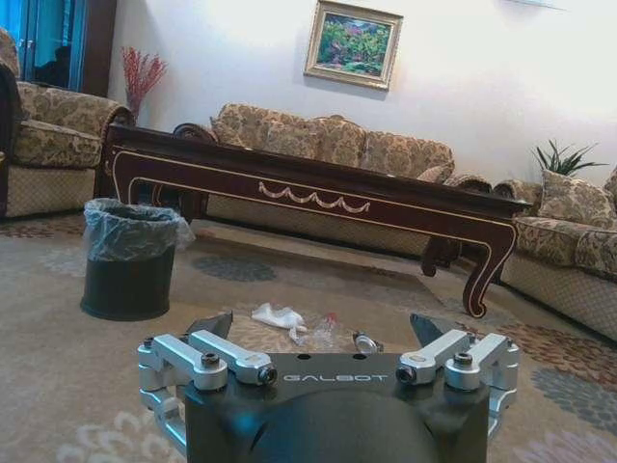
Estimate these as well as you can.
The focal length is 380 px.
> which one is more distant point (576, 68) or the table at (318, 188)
Point (576, 68).
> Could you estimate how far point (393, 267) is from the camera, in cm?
234.0 cm.
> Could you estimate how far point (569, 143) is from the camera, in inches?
136.4 in.
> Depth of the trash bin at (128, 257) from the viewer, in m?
0.930 m.
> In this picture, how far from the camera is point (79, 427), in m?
0.579 m.
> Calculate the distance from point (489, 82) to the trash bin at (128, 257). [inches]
140.9 in.
